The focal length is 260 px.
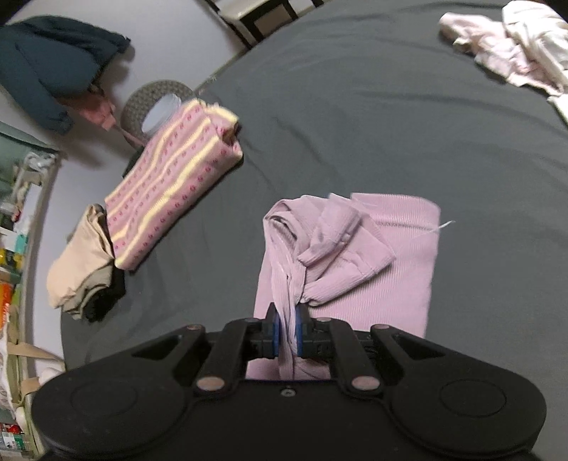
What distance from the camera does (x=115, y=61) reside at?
95.1 cm

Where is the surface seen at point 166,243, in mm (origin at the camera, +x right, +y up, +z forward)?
(-180, 0, 358)

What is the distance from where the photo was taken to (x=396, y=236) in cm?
17.9

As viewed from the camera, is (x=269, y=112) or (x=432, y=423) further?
(x=269, y=112)

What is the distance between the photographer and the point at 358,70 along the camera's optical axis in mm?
280

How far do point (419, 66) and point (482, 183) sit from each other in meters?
0.175

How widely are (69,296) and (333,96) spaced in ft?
1.834

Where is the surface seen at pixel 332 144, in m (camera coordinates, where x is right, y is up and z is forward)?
(0.048, 0.107, 0.267)

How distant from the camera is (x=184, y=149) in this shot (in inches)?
12.80

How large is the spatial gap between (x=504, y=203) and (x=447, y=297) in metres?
0.099

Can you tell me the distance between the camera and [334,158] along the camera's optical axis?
0.857ft

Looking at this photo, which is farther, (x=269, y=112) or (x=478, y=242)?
(x=269, y=112)

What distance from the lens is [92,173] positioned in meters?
1.063

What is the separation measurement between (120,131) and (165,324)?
139.6 centimetres

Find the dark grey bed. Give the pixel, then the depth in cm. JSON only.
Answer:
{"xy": [355, 106], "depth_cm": 26.6}

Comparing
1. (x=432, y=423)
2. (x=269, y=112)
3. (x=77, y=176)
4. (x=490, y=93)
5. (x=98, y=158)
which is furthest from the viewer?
(x=98, y=158)

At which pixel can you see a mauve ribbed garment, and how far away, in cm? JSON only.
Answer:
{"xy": [391, 270], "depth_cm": 17.0}

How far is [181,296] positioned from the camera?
1.036 feet

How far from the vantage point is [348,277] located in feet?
0.525
